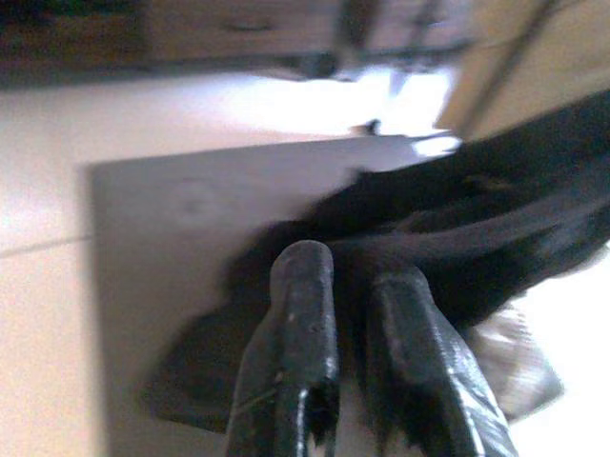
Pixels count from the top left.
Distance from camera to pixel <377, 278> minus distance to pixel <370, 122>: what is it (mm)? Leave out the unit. -1163
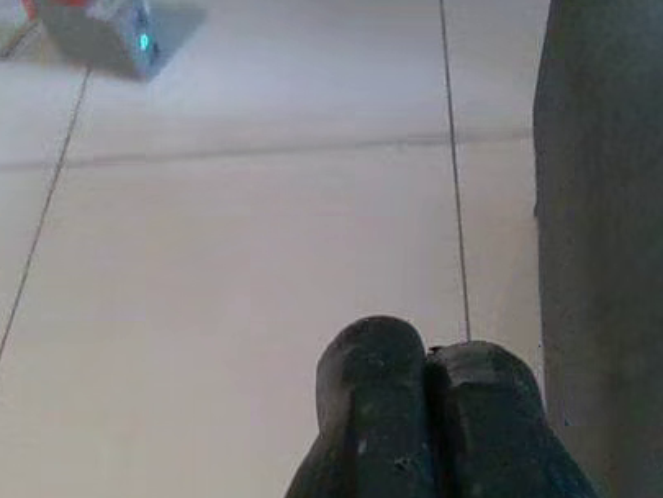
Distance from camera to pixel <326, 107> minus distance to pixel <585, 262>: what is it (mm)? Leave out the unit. 579
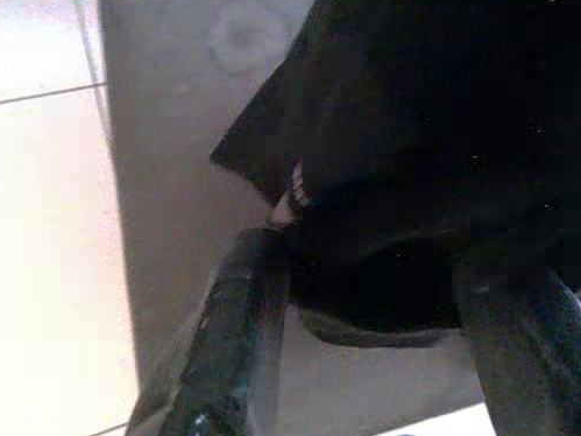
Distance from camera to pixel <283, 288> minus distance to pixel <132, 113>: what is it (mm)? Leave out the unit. -352
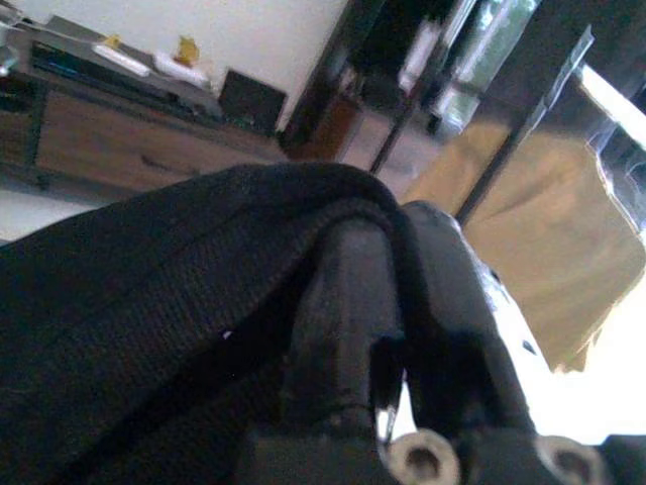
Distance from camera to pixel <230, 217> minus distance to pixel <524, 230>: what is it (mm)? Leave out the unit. -676
